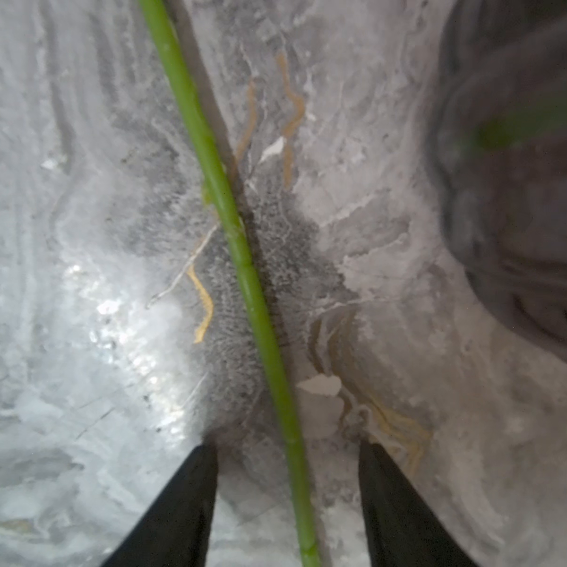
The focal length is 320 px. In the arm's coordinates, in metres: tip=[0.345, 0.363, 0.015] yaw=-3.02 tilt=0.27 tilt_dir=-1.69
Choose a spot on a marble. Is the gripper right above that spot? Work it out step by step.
Marble: pixel (55, 353)
Going straight down, the gripper lands at: (292, 455)
Gap right in the image ≈ -0.066 m
Gap up in the image ≈ 0.032 m
Image right, in the arm's axes = (cos(yaw), sin(yaw)) = (cos(-3.02), sin(-3.02)) = (-0.993, -0.121)
Image up, in the arm's axes = (-sin(yaw), cos(yaw)) = (0.121, -0.993)
Move = gap right × image right + gap up × image up = -0.066 × (-0.993, -0.121) + 0.032 × (0.121, -0.993) = (0.069, -0.024) m
Target = tip + move = (0.345, 0.363) + (0.069, -0.024) = (0.414, 0.339) m
Length of the move = √(0.069² + (-0.024)²) = 0.073 m
Lined up (within 0.02 m)? 0.073 ≥ 0.02, so no
